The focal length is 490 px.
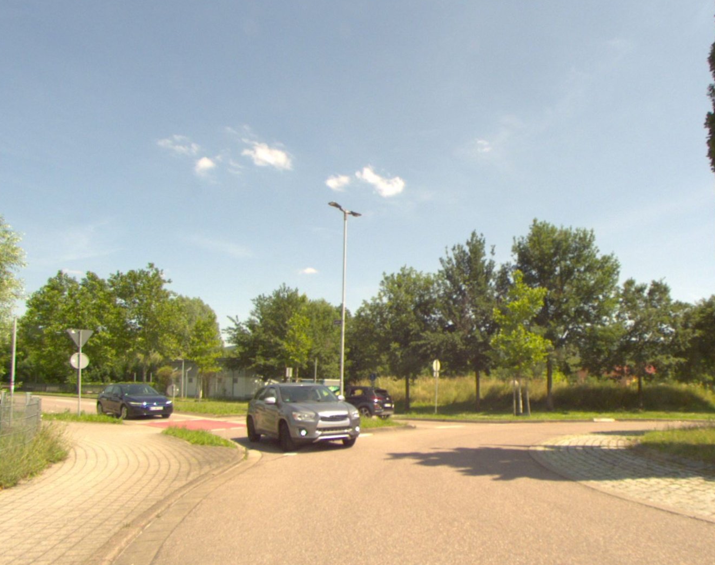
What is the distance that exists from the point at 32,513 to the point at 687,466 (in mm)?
9552

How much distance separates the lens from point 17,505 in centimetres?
673

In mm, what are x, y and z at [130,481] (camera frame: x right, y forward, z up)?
(-3591, 8131, -3233)

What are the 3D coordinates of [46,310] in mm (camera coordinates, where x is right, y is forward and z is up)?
(-30166, 54689, -3318)

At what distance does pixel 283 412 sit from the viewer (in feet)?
37.7

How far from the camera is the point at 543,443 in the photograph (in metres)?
12.0

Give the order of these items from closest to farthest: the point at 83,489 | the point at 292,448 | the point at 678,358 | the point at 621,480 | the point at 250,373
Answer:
the point at 621,480, the point at 83,489, the point at 292,448, the point at 678,358, the point at 250,373

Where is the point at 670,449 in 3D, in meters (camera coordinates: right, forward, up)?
(6.24, 8.51, -3.21)

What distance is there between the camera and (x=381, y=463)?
30.9ft

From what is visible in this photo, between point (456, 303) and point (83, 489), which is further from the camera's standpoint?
point (456, 303)

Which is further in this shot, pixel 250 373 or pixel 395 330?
pixel 250 373

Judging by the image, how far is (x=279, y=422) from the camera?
1141 cm

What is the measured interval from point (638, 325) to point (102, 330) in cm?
5046

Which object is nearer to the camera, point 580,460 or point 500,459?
point 580,460

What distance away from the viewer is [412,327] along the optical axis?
32788 millimetres

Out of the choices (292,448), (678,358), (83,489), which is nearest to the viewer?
(83,489)

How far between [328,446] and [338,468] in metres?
3.48

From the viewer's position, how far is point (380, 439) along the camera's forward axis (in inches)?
547

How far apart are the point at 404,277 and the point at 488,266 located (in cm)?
628

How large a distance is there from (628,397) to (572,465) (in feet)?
94.1

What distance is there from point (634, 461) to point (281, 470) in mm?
6808

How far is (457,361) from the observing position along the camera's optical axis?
31869 millimetres

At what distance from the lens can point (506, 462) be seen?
30.0 ft
